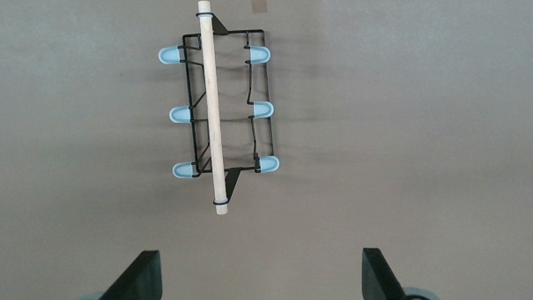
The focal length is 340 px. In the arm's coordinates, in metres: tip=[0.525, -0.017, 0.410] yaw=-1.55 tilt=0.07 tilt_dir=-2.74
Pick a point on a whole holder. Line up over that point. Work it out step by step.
Whole holder: pixel (213, 119)
Going straight down, the gripper lands at: (271, 124)
Error right in the picture ≈ -0.064 m
Error up in the picture ≈ 0.035 m
Picture right, in the arm's axes = (cos(yaw), sin(yaw)) = (cos(-1.55), sin(-1.55)) = (0.021, -1.000)
Picture up, in the arm's axes = (-sin(yaw), cos(yaw)) = (1.000, 0.021)
Move = error right · picture right + error up · picture up = -0.064 · (0.021, -1.000) + 0.035 · (1.000, 0.021) = (0.034, 0.065) m
Target = tip + move = (0.525, -0.017) + (0.034, 0.065) = (0.559, 0.048) m
Distance to move = √(0.034² + 0.065²) = 0.073 m
Already lined up (within 0.02 m)? 0.073 ≥ 0.02, so no
